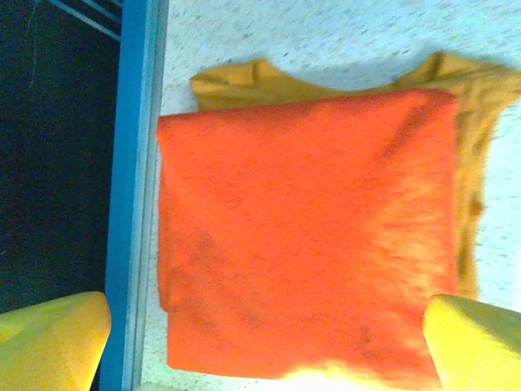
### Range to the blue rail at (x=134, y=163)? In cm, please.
~33.8 centimetres

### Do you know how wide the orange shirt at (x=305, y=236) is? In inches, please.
~8.9 inches

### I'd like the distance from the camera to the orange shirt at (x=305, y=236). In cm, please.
~22.1 centimetres

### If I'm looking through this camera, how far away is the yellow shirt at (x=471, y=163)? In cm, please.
~20.7 centimetres

